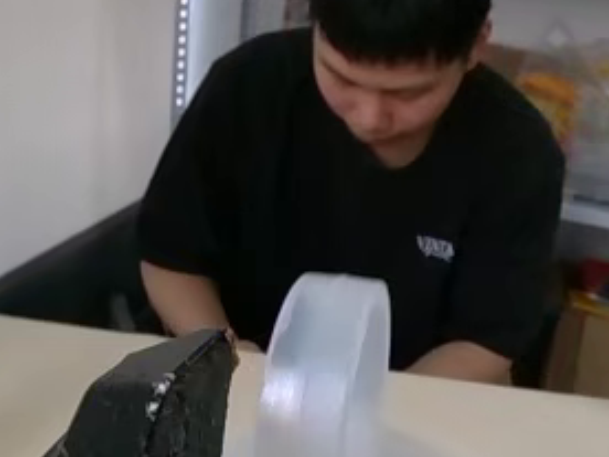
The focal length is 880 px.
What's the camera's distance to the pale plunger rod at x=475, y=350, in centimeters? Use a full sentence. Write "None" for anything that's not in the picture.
None
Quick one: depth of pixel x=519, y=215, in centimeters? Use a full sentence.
Pixel x=519, y=215 appears at a camera distance of 95.6 cm.
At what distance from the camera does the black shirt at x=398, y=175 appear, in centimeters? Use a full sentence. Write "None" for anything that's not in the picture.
The distance from the camera to the black shirt at x=398, y=175 comes out to 95.3 cm.
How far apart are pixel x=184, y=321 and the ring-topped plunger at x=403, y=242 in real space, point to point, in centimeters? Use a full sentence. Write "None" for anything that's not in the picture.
None
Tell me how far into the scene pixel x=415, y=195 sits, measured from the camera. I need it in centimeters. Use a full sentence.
The camera sees pixel x=415, y=195 at a depth of 95.8 cm.
